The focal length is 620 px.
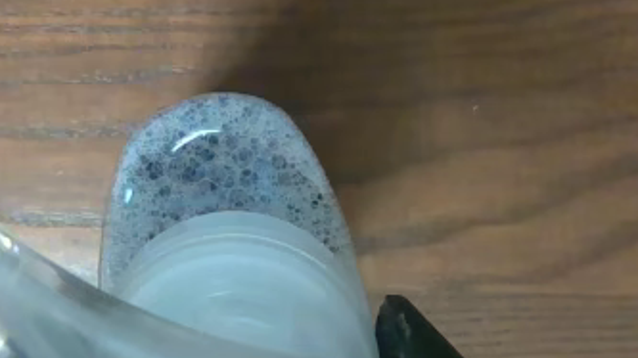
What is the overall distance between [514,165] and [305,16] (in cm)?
8.5

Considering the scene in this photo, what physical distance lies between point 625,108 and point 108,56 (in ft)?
0.565

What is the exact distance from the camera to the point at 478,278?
22.0 centimetres

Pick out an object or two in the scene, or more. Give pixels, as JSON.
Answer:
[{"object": "bottle", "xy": [225, 192]}]

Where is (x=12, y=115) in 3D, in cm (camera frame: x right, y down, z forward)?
(-10.4, -2.1, 19.8)

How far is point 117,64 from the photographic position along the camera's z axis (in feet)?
0.656

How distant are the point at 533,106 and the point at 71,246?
16.1cm

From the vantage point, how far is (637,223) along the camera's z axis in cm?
22.3

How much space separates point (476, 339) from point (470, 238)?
0.034 m

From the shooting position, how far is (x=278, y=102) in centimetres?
20.7

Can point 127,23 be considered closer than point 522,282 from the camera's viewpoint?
Yes

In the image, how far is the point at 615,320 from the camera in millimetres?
226

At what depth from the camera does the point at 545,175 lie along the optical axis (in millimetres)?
218

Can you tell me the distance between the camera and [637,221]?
22.3cm

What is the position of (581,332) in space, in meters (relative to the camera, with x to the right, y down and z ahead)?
(0.085, 0.050, 0.225)

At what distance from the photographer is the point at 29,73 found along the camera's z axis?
0.197 m
